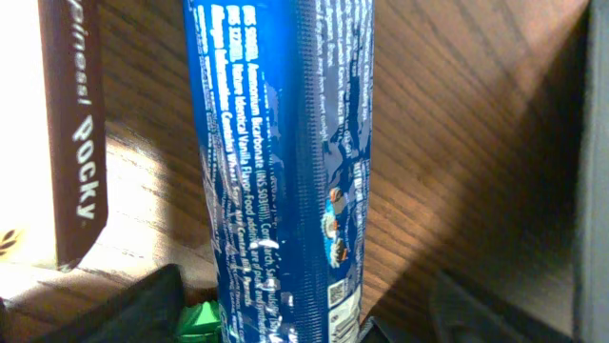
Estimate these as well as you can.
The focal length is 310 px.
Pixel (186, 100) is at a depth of 9.7 cm.
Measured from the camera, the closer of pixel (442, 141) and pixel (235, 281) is pixel (235, 281).
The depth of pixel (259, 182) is 6.7 cm.
